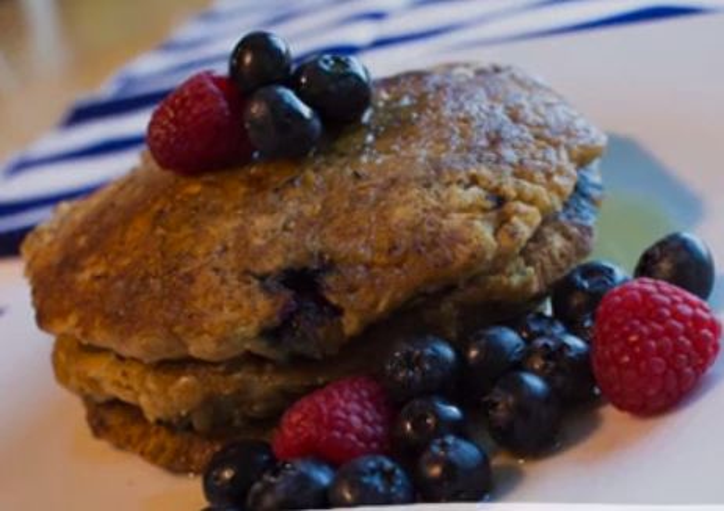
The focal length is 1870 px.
**Question:** Let's figure out how wide the raspberry at <652, 345> is. Round it.
**Answer:** 2 centimeters or so.

**Question:** Roughly how long would you say the berry pile at <257, 107> is? Round it.
**Answer:** It's 4 centimeters long.

**Question:** How far into the scene is the berry pile at <257, 107>, counting from the camera? Round it.
**Answer:** 32 centimeters, roughly.

